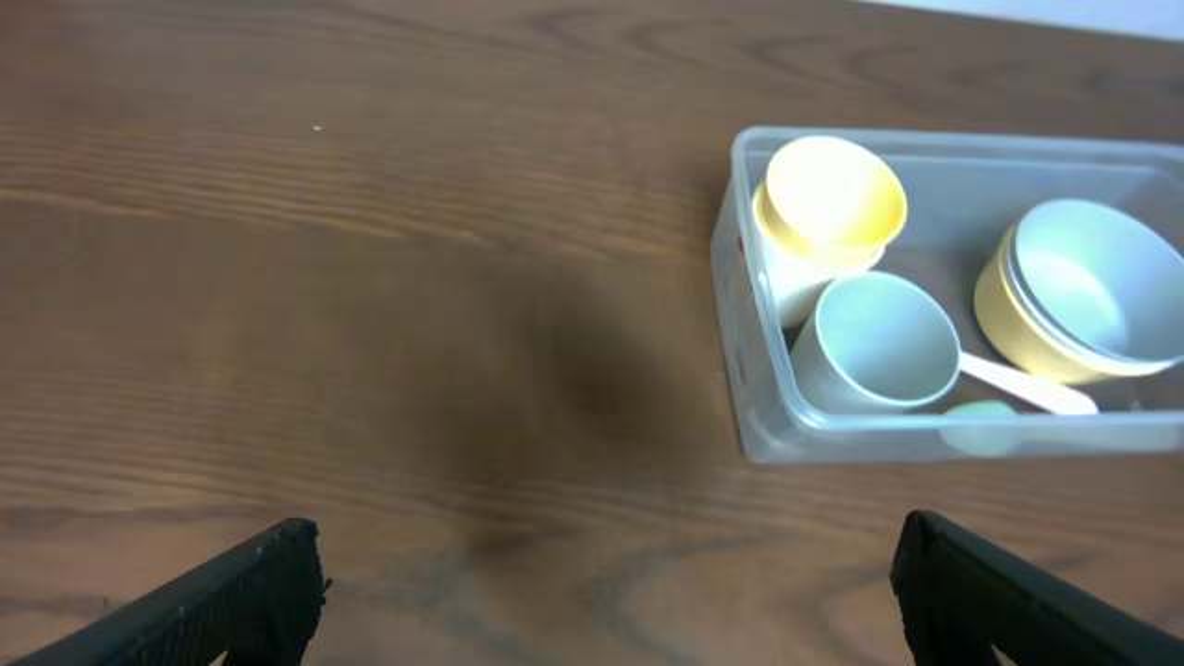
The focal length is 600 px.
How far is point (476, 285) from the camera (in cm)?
39.7
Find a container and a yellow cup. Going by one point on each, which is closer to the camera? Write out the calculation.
Container: at (975, 176), depth ≈ 39.0 cm
Yellow cup: at (837, 191), depth ≈ 33.8 cm
Depths: 33.8 < 39.0
Closer to the camera: yellow cup
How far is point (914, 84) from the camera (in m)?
0.55
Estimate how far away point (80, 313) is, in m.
0.36
